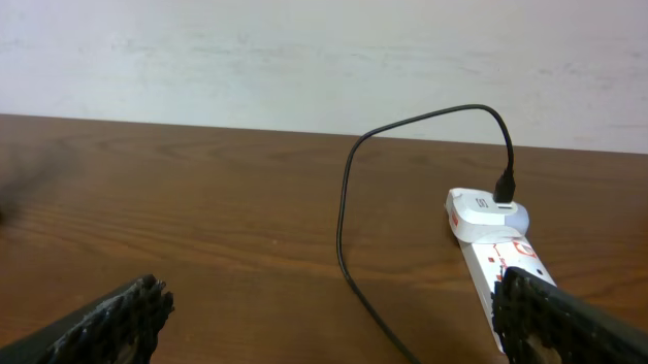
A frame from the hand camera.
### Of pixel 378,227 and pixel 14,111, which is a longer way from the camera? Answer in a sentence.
Pixel 14,111 is further away.

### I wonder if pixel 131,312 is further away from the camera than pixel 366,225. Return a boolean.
false

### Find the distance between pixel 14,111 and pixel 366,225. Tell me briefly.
About 76.0 centimeters apart.

